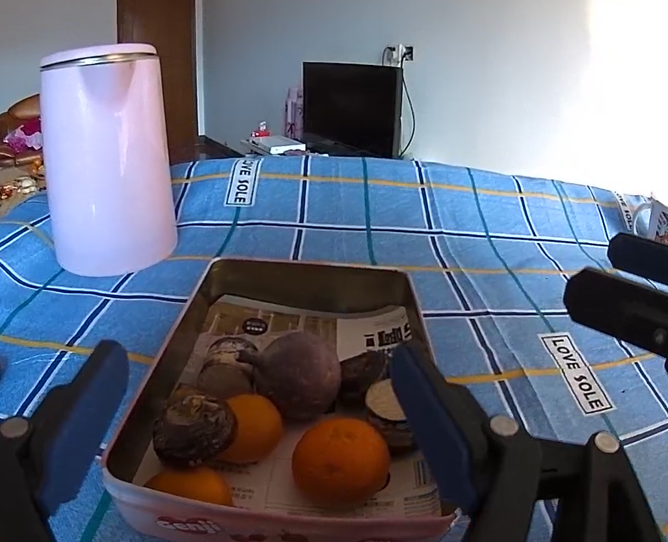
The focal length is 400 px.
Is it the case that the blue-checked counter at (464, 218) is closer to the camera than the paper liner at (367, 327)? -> no
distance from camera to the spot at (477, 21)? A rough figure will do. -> 4 ft
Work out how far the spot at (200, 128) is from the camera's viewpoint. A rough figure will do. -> 14 ft
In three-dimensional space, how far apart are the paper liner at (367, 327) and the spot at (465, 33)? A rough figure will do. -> 5 ft
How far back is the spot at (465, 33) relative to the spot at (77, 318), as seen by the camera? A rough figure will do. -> 4 ft
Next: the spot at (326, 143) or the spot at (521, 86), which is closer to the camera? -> the spot at (521, 86)
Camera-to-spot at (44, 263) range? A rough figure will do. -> 1 ft
